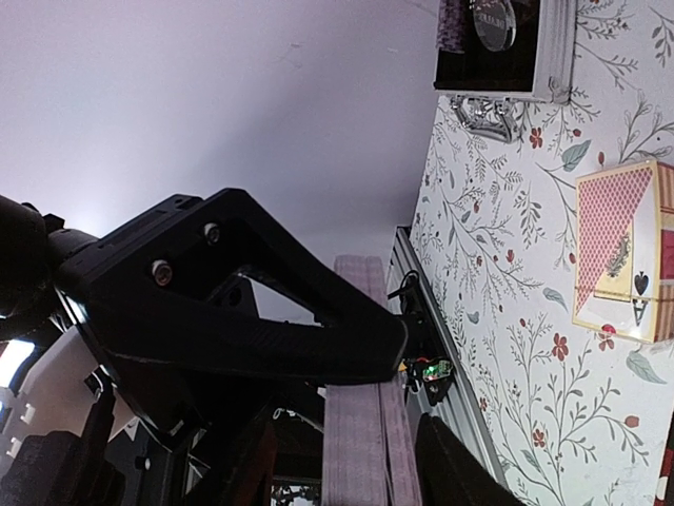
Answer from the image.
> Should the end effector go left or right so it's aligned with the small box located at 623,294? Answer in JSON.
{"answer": "right"}
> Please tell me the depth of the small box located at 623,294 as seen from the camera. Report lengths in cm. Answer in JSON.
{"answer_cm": 14.6}
